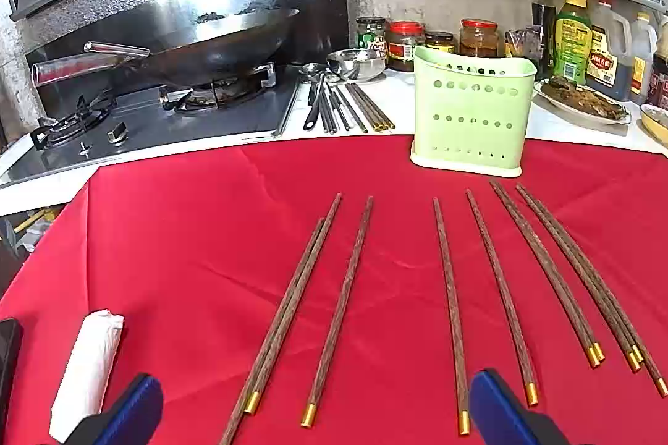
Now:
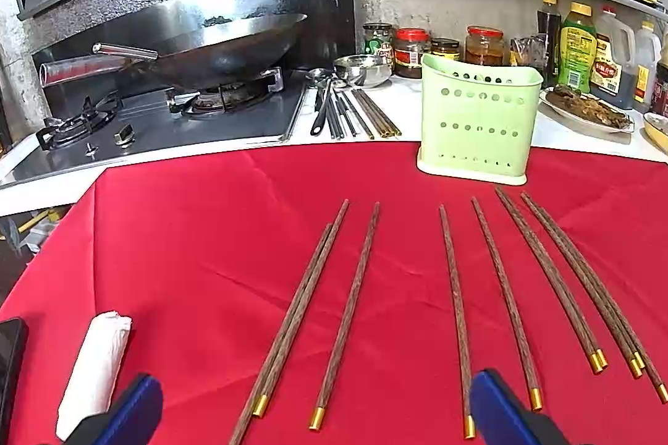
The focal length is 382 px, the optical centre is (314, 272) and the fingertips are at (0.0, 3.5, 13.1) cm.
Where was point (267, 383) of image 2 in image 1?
[258, 380]
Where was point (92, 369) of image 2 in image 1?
[84, 368]
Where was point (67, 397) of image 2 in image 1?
[60, 396]
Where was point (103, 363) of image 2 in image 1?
[95, 361]
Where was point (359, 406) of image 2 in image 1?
[352, 403]
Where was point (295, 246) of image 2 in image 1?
[288, 241]
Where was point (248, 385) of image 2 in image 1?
[240, 382]
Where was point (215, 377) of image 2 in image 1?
[208, 375]
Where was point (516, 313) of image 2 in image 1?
[511, 306]
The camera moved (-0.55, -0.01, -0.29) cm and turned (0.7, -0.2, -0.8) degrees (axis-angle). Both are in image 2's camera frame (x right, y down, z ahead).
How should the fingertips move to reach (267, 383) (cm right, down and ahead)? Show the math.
Match in image 1: (258, 380)
Lens distortion: small
Without the rotation = (258, 380) rotated by (-0.7, 0.2, 0.8) degrees = (258, 384)
Parallax in x = 258 − 267 = -9 px, too small to triangulate
Estimated depth ≈ 25.6 cm
Right of the camera ≈ -3.3 cm
Down from the camera ≈ 7.8 cm
From the fingertips = (right, down, depth) − fingertips = (-3.3, 7.8, 25.6) − (0.0, 3.5, 13.1) = (-3.3, 4.3, 12.5) cm
Would closing now pinch that exact spot? no
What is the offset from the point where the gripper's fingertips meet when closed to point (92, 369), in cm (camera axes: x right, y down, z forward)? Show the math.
Match in image 1: (84, 368)
Lens distortion: too large to triangulate
Estimated depth ≈ 24.3 cm
Right of the camera ≈ -16.6 cm
Down from the camera ≈ 7.3 cm
From the fingertips = (right, down, depth) − fingertips = (-16.6, 7.3, 24.3) − (0.0, 3.5, 13.1) = (-16.6, 3.8, 11.2) cm
Would closing now pinch that exact spot? no
